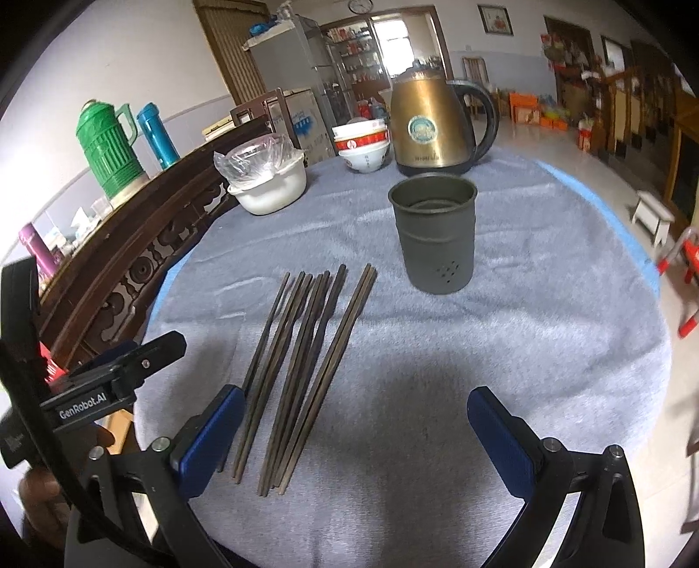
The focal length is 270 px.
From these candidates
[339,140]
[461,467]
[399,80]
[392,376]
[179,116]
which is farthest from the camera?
[179,116]

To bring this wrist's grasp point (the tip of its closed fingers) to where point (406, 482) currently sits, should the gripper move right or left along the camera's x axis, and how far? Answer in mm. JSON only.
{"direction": "right", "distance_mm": 38}

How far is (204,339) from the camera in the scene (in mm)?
320

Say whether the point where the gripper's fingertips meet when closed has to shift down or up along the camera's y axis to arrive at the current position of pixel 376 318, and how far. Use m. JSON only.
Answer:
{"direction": "up", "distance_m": 0.026}

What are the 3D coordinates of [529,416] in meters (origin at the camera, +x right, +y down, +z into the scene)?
(0.137, 0.084, 0.164)

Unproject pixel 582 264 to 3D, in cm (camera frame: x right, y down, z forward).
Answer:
(27.3, -5.3, 23.1)

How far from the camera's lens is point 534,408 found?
166mm

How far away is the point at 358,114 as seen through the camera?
317.5cm

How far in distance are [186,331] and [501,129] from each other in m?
3.62

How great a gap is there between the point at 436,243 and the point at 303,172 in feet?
1.38

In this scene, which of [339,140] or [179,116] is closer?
[339,140]

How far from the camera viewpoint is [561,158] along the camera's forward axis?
164.8 centimetres

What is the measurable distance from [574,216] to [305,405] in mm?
436

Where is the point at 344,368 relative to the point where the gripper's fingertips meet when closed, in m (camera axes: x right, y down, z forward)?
(-0.010, 0.019, 0.112)

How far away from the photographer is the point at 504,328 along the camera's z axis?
0.22 meters

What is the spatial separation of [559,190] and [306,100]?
2350mm

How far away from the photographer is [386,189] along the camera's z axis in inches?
17.77

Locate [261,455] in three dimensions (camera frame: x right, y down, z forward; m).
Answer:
(-0.081, 0.131, 0.204)

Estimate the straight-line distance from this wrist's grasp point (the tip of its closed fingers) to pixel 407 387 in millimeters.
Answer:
99

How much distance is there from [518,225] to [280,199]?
43.6 centimetres

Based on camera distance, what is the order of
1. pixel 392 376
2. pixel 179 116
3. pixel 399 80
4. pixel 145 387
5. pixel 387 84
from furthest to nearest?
pixel 387 84
pixel 179 116
pixel 399 80
pixel 145 387
pixel 392 376

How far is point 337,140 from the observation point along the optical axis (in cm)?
48.0

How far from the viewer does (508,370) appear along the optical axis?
0.19 m

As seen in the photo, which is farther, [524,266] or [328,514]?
[524,266]

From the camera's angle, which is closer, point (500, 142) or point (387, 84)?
point (500, 142)

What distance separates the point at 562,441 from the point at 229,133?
959mm

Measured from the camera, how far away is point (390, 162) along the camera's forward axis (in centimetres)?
54.0
